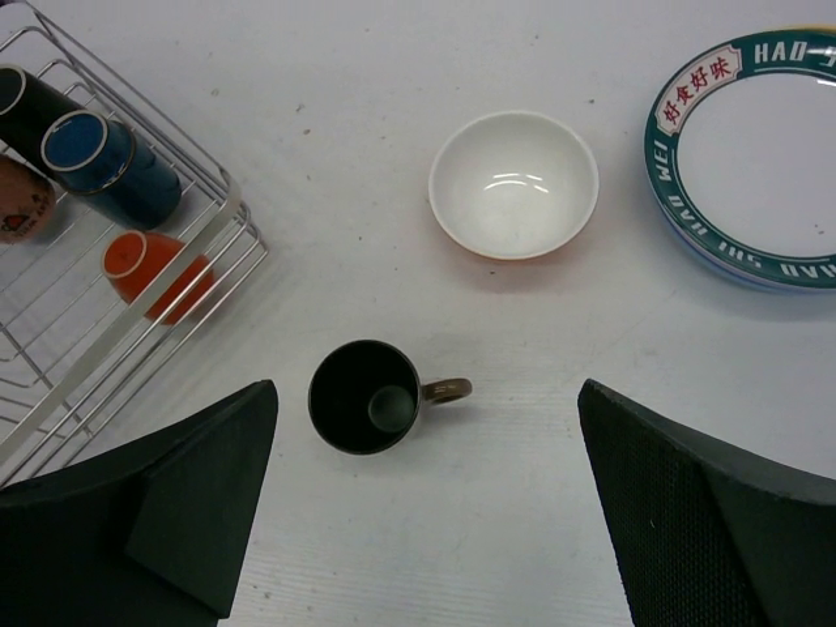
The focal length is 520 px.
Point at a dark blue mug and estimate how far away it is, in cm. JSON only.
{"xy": [102, 163], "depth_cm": 35.1}
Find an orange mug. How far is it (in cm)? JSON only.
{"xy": [137, 255], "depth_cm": 34.7}
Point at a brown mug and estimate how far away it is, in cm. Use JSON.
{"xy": [367, 395], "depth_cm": 36.9}
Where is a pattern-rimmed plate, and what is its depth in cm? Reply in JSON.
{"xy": [741, 129], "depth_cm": 37.3}
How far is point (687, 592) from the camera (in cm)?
8.8
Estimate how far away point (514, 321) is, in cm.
38.3
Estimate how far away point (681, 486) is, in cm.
9.0
